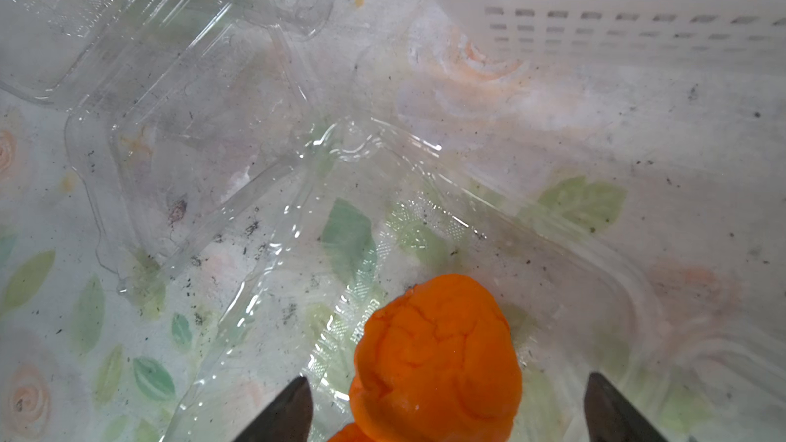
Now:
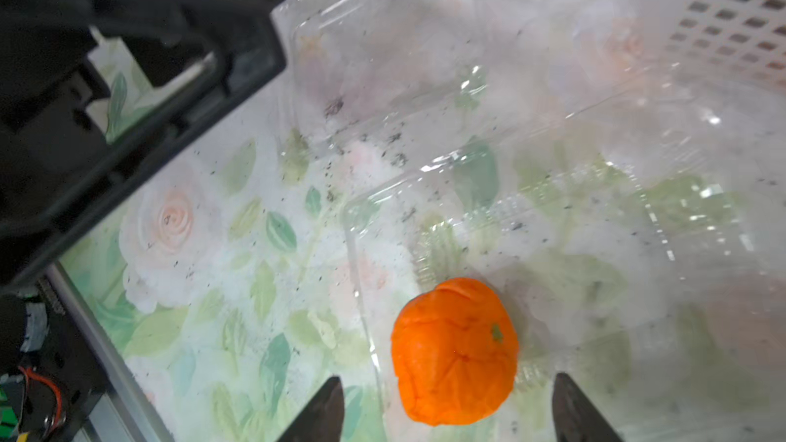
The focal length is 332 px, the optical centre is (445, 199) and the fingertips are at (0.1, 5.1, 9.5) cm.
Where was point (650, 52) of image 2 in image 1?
[492, 55]
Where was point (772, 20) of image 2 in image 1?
[571, 10]
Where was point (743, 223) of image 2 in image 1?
[632, 216]
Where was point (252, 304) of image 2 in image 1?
out of view
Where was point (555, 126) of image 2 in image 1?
[418, 162]
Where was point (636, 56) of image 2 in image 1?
[482, 61]
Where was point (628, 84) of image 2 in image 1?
[482, 93]
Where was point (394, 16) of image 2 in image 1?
[218, 86]
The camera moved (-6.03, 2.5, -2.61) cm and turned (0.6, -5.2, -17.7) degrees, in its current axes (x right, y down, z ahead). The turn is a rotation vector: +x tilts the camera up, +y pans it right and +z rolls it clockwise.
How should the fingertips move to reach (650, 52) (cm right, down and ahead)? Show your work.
Same point in image 1: (492, 55)
Lens distortion: small
Corrected for the turn = (492, 55) rotated by (-0.6, 5.2, 17.7) degrees = (565, 82)
Shift in x = 565 − 650 = -85 px
Pixels from centre = 565 − 445 = 120 px
Depth = (focal length × move right − pixels from centre × move ahead) / shift = (332 × (-6.03) − 120 × (-2.61)) / (-85) = (-2001.96 − (-313.2)) / (-85) = -1688.76 / (-85) = 19.9 cm
Right of the camera ≈ 12.3 cm
Down from the camera ≈ -8.2 cm
Offset = (right, down, depth) − fingertips = (12.3, -8.2, 19.9) − (0.1, 5.1, 9.5) = (12.2, -13.3, 10.4) cm
Is that point where the fingertips would close? no
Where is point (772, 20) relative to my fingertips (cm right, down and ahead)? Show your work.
Same point in image 1: (571, 10)
Lens distortion: small
Corrected for the turn = (571, 10) rotated by (-0.6, 5.2, 17.7) degrees = (660, 60)
Shift in x = 660 − 772 = -112 px
Pixels from centre = 660 − 445 = 215 px
Depth = (focal length × move right − pixels from centre × move ahead) / shift = (332 × (-6.03) − 215 × (-2.61)) / (-112) = (-2001.96 − (-561.15)) / (-112) = -1440.81 / (-112) = 12.9 cm
Right of the camera ≈ 12.7 cm
Down from the camera ≈ -6.5 cm
Offset = (right, down, depth) − fingertips = (12.7, -6.5, 12.9) − (0.1, 5.1, 9.5) = (12.6, -11.6, 3.4) cm
Is that point where the fingertips would close? no
